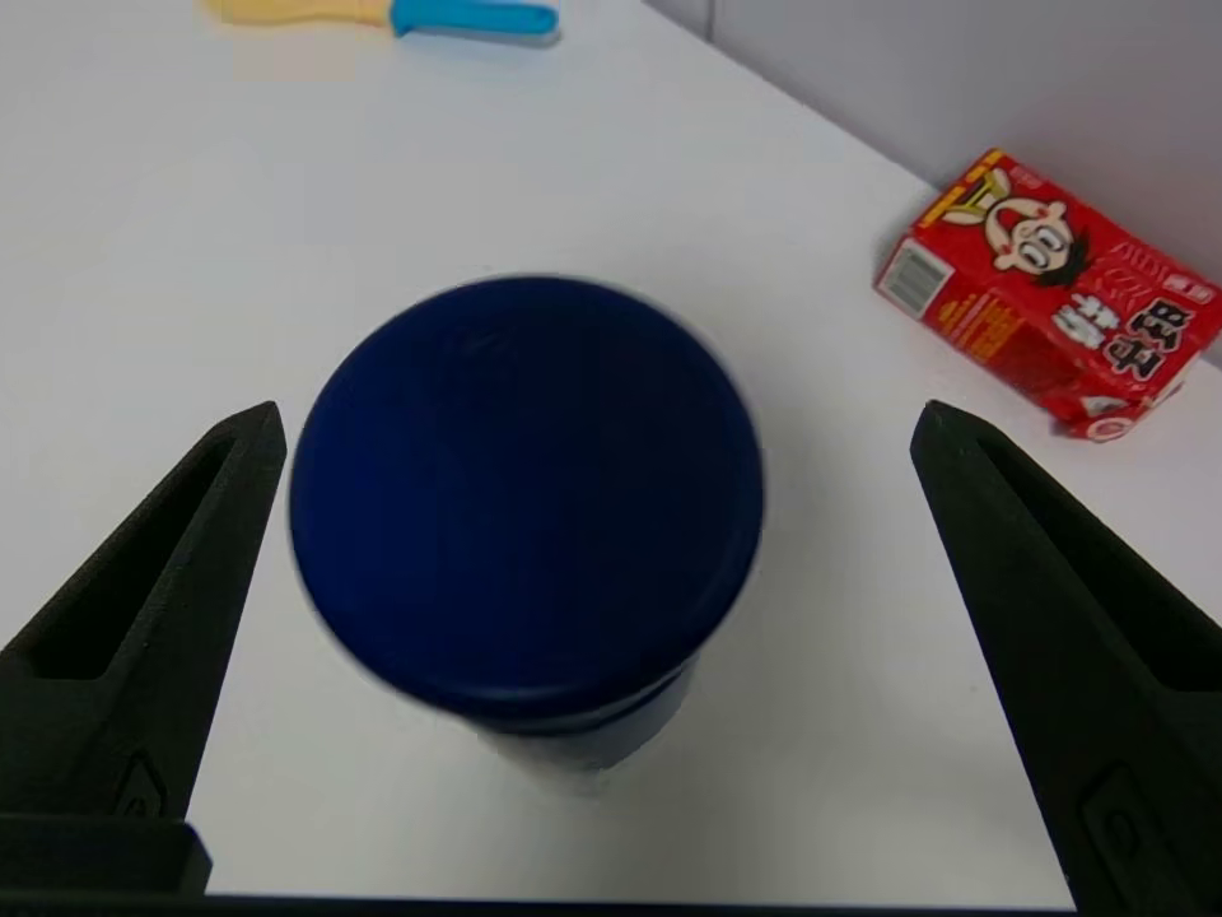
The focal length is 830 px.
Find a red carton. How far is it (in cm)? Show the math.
Location: (1054, 301)
Edge pixels: (934, 202), (1178, 387)
Span in pixels = sqrt((1178 - 934)^2 + (387 - 202)^2) = 306 px
Real span: about 9.4 cm
Distance = focal length * real span / span in pixels = 830 * 9.4 / 306 = 25.5 cm
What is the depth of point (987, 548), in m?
0.104
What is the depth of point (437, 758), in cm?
25.5
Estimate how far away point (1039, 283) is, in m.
0.266
